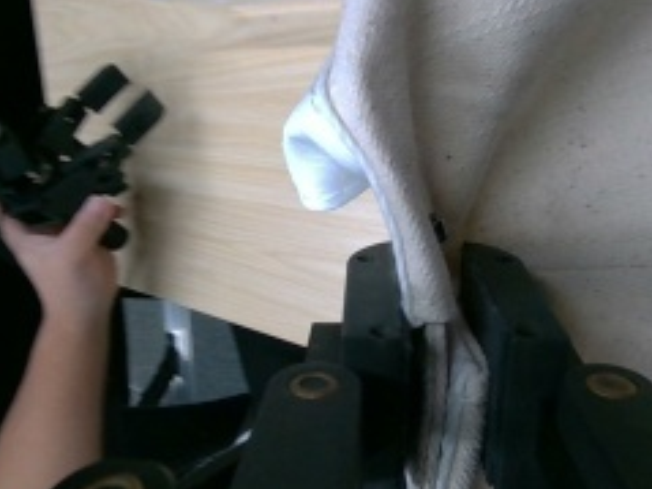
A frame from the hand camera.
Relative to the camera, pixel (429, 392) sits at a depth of 8.6 cm.
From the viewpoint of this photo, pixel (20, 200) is 44.8 cm away.
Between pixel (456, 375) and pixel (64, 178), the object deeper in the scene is pixel (64, 178).
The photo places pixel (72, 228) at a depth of 46.6 cm.
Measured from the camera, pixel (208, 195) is 49.9 cm away.
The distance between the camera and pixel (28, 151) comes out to 46.4 cm.
